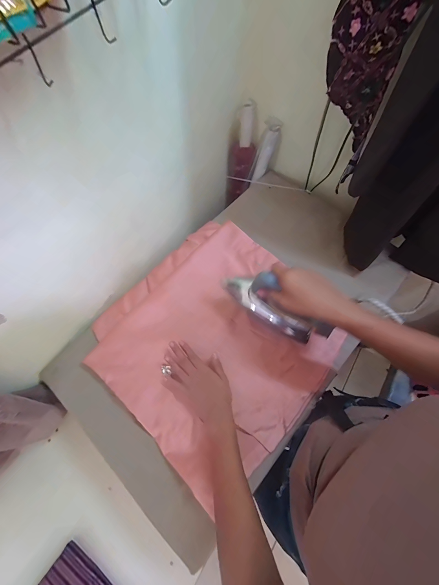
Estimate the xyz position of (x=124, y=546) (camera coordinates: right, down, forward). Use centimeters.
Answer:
(-21.0, 56.2, 53.0)

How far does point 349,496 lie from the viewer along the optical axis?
0.901ft

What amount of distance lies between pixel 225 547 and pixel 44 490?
518mm

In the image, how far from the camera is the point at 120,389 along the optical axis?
19.33 inches

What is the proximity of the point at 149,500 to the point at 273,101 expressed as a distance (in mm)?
913

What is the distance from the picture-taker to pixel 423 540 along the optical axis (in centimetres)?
24.6

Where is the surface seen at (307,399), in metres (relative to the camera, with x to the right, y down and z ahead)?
(0.175, 0.214, 0.478)

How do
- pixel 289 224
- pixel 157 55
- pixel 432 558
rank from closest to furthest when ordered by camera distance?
pixel 432 558
pixel 157 55
pixel 289 224

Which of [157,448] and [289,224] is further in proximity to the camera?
[289,224]

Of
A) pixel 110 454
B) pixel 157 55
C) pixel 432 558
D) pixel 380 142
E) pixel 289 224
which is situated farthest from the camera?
pixel 289 224

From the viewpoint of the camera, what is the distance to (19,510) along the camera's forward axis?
540 mm

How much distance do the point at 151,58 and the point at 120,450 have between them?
686mm

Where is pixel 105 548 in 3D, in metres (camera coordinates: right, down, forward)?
(-0.247, 0.555, 0.520)

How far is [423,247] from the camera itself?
0.652 m

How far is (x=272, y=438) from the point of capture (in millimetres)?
452

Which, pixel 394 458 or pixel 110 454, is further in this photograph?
pixel 110 454

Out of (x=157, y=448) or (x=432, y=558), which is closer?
(x=432, y=558)

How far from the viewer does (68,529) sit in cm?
52.5

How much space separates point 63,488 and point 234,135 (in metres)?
1.017

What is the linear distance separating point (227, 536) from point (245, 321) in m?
0.349

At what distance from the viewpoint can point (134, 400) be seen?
486 millimetres

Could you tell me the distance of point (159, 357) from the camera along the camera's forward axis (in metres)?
0.512
